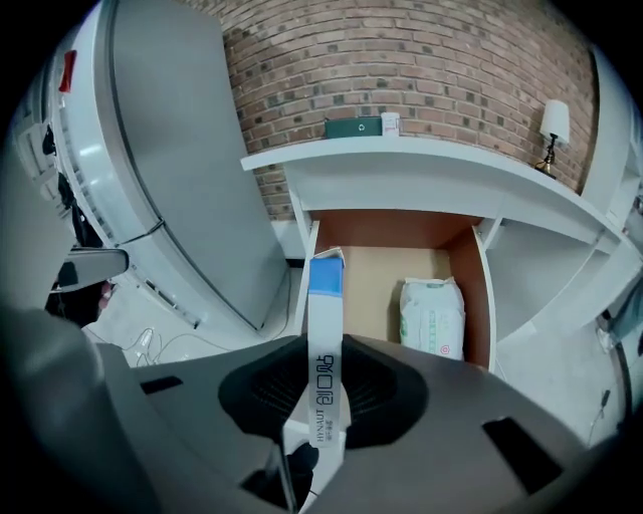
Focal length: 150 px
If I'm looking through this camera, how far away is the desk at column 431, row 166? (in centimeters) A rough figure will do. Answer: Roughly 13 cm from the viewpoint.
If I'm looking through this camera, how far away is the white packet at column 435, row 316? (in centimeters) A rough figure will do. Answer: Roughly 21 cm from the viewpoint.
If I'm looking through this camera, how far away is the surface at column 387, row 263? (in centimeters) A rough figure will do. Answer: Roughly 32 cm from the viewpoint.
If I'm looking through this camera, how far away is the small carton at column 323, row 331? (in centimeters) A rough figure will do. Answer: Roughly 10 cm from the viewpoint.
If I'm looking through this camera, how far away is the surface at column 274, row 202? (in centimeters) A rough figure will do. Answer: Roughly 85 cm from the viewpoint.
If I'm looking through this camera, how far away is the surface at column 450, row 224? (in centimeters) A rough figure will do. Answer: Roughly 23 cm from the viewpoint.
